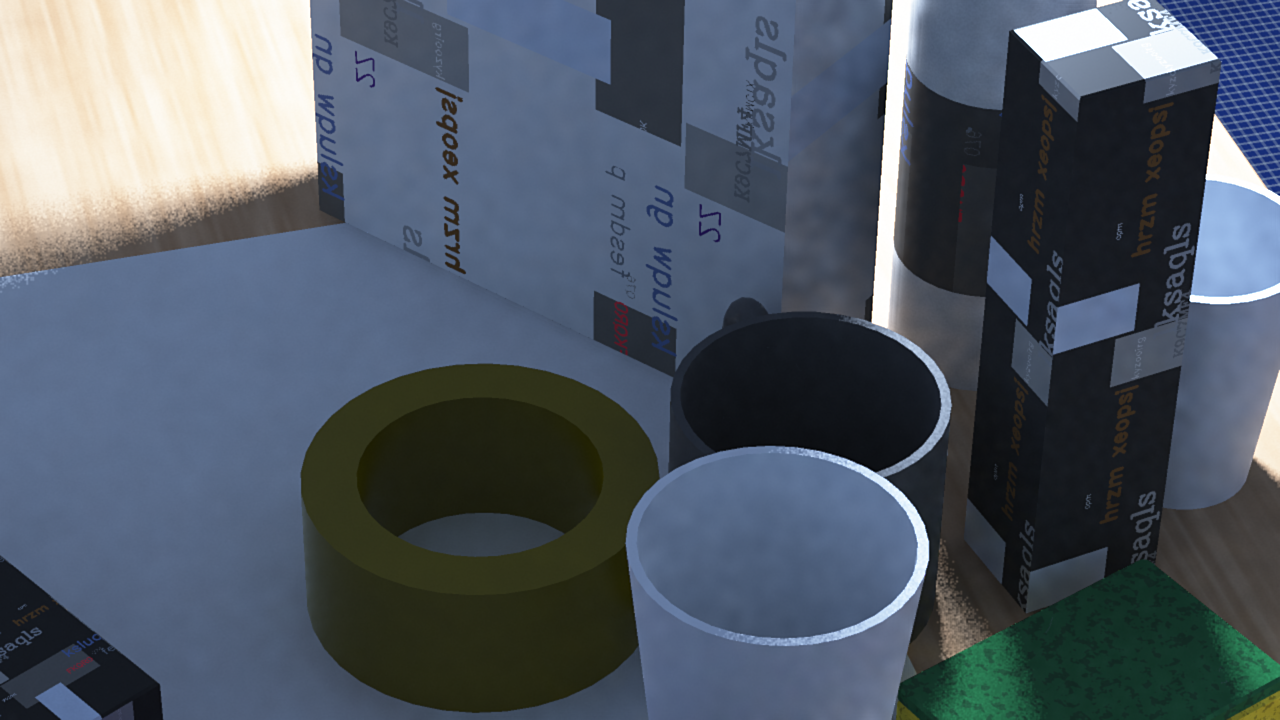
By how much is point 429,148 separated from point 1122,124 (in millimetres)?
300

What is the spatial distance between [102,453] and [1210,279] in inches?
14.47

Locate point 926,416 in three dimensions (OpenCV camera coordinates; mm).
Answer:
(89, 18, 1164)

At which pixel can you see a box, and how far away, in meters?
(1087,294), 1.108 meters

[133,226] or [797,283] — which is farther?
[133,226]

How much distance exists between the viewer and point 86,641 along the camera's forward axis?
3.417 feet

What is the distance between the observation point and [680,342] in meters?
1.26

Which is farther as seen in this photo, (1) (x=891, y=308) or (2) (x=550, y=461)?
(1) (x=891, y=308)

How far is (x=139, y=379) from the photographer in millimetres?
1266

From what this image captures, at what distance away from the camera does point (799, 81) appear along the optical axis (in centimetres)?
116.9

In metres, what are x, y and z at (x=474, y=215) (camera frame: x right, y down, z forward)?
(-0.057, -0.050, 1.291)

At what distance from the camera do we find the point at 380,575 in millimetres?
1118

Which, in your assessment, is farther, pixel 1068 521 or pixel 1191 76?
pixel 1068 521

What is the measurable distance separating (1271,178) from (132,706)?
1.91 meters

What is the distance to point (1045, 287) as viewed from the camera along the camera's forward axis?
3.639 feet

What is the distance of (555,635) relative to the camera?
1130mm

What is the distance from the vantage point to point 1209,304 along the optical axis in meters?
1.16

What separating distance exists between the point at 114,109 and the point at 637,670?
35.8 centimetres
